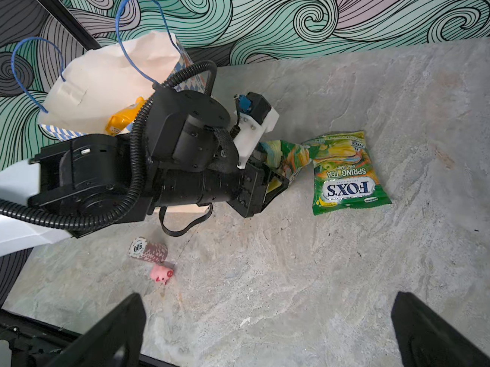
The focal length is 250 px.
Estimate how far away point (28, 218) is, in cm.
19.8
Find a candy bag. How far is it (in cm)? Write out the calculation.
Pixel: (348, 187)
Endpoints: (340, 133), (352, 207)
Size in the image = √((352 - 340)² + (207 - 133)²) = 75 px
Physical size ≈ 14.5 cm
Depth = focal length × physical size / size in the image = 250 × 14.5 / 75 = 48.3 cm
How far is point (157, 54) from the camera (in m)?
0.511
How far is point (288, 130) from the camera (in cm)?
61.0
